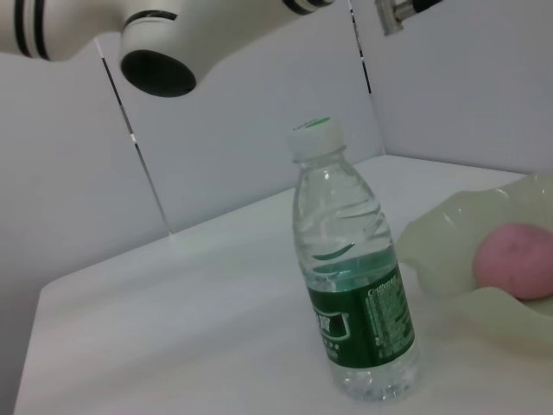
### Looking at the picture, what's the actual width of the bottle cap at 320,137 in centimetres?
2.0cm.

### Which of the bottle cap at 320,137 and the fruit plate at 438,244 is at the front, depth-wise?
The bottle cap.

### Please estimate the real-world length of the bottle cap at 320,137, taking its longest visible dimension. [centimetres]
3.1cm.

